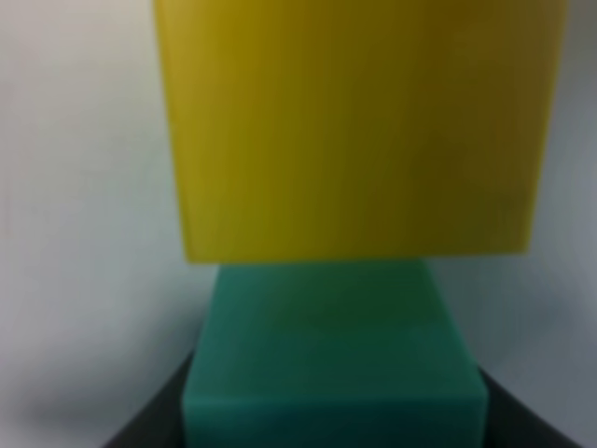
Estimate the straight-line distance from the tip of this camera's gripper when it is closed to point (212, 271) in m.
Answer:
0.03

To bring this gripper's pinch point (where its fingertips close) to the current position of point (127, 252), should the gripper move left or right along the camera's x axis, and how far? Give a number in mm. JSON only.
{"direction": "left", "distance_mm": 41}

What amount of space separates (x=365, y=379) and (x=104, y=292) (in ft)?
0.23

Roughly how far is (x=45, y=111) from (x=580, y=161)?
11.4 centimetres

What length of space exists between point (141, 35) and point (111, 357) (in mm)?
76

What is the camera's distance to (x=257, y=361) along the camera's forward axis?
9.3cm

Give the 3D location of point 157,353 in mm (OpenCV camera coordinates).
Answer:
(-35, 31, 138)

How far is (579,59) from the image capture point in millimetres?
118

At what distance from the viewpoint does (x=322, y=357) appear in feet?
0.31

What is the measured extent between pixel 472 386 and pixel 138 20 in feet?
0.29

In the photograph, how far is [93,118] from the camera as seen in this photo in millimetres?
115

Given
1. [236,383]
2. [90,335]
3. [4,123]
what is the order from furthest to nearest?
[90,335] > [4,123] > [236,383]

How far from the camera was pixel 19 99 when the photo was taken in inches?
4.45

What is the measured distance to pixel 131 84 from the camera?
113 mm

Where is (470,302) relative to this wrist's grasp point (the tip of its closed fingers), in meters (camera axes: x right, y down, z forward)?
(0.039, -0.011, 0.019)

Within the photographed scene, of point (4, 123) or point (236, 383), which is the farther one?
point (4, 123)

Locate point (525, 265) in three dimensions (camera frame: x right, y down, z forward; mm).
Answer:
(54, 10, 136)

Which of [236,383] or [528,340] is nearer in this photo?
[236,383]

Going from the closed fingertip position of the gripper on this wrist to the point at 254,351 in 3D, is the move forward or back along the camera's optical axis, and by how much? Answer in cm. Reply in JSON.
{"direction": "back", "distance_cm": 2.5}

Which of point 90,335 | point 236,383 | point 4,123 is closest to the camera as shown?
point 236,383

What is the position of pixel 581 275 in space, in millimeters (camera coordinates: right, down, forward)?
(68, 12, 138)

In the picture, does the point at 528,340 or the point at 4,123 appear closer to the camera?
the point at 4,123

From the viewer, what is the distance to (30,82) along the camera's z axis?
11.2cm

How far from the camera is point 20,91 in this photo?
112 mm

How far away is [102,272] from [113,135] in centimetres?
3.2

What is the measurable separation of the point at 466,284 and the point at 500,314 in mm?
12

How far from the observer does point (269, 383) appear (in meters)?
0.09
